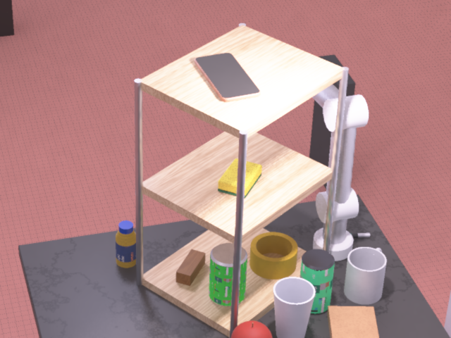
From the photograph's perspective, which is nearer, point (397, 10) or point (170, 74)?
point (170, 74)

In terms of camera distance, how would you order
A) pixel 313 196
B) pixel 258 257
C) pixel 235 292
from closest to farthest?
pixel 235 292, pixel 258 257, pixel 313 196

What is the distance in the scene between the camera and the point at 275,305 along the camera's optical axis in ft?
7.73

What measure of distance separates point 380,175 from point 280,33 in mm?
1020

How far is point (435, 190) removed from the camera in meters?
4.04

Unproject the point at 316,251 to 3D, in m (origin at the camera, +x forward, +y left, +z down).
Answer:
(2.435, -0.182, 0.165)

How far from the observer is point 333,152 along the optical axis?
2413mm

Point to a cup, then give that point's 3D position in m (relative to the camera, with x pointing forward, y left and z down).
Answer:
[292,306], at (2.321, -0.128, 0.262)

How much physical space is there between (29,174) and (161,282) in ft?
5.33

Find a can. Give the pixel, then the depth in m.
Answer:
(225, 274), 2.396 m

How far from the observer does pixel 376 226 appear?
2712mm

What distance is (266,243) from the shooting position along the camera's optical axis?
2574mm

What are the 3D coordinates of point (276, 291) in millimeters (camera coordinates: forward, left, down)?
(2369, -99, 237)

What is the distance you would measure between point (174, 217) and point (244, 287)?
4.703 feet

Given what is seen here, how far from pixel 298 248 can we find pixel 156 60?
219.3 cm

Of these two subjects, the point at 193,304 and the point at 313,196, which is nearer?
the point at 193,304

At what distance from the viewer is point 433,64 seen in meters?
4.72

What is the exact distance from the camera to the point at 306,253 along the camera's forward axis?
2.43 meters

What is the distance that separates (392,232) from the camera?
3.84 m
